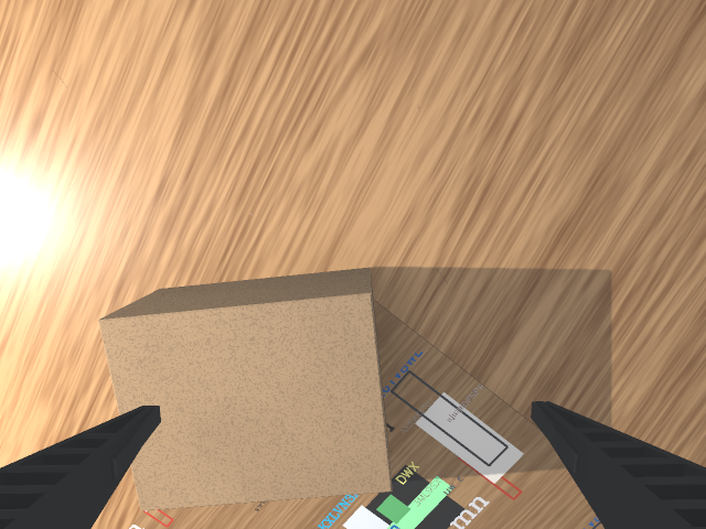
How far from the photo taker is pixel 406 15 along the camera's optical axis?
0.225 metres

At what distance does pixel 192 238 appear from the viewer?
0.249 m

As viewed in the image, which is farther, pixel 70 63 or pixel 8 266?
pixel 8 266

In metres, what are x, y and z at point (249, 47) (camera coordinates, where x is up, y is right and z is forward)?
(0.115, -0.055, 0.230)

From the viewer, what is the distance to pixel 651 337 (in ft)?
0.828

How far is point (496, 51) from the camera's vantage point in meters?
0.227

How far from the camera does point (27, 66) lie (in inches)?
9.23

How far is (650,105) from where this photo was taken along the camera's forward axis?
22.9 centimetres

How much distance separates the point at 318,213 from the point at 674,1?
0.699ft

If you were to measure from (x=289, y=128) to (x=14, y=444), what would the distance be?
267 millimetres

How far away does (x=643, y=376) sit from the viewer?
25.7 centimetres

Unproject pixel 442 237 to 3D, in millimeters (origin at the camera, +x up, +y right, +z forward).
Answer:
(15, 51, 245)

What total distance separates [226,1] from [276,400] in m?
0.205

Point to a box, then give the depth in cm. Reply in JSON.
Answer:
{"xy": [254, 389], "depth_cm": 19.7}

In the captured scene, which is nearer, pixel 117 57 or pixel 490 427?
pixel 117 57

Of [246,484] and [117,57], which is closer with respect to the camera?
[246,484]

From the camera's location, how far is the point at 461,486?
0.890 feet

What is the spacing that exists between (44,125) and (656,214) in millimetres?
344
